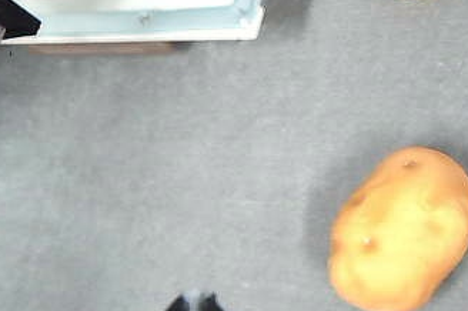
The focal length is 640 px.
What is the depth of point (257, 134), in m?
0.43
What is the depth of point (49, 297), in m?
0.47
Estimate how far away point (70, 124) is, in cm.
50.9
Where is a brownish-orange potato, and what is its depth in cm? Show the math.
Position in the image: (403, 231)
Edges: (346, 300), (457, 164)
Size in pixels = √((457 - 346)² + (300 - 164)²) = 176 px
Actual size ≈ 9.2 cm
Distance = focal length · actual size / size in pixels = 640 · 9.2 / 176 = 33.5 cm
